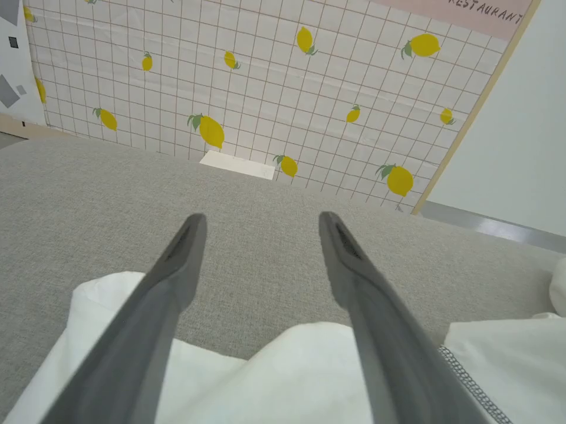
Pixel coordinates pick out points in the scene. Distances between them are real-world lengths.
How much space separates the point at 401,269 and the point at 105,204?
0.969ft

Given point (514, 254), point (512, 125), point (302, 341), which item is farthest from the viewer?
point (512, 125)

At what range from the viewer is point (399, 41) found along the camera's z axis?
2.302 feet

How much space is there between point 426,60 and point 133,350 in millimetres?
861

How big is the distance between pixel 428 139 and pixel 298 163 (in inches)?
14.32

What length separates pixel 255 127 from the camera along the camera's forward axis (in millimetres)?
842

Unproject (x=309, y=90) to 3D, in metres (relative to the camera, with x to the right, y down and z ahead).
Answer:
(0.071, -0.329, 0.775)

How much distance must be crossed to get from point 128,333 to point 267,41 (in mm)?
798

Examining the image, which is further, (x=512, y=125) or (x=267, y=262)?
(x=512, y=125)

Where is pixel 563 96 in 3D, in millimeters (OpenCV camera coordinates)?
(847, -350, 907)

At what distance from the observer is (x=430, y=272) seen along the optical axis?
299mm

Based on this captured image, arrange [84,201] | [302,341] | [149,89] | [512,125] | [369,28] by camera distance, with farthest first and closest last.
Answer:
[512,125], [149,89], [369,28], [84,201], [302,341]

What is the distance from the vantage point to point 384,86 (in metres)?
0.760

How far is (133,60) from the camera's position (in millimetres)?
752

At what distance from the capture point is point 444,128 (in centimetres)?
80.8

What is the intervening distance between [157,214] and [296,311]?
159 mm

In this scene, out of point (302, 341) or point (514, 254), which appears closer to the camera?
point (302, 341)

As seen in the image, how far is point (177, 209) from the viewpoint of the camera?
0.285 m

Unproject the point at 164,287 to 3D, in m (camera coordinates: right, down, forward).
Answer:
(-0.033, 0.021, 0.077)

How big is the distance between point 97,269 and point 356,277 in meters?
0.204

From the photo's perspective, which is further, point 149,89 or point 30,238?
point 149,89

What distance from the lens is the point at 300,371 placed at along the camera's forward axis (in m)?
0.176

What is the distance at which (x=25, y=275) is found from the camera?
7.39 inches
